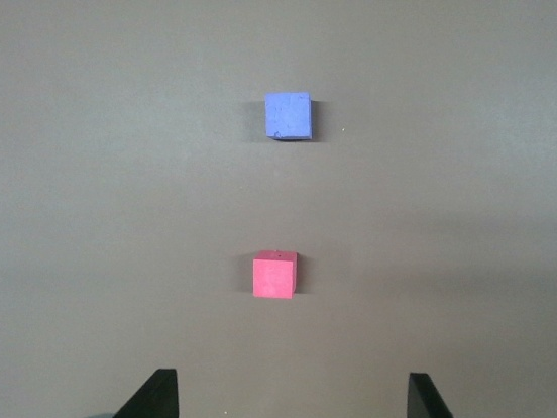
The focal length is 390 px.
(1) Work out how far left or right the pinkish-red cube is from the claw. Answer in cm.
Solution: left by 5.3 centimetres
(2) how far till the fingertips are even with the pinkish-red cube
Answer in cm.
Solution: 41.8 centimetres
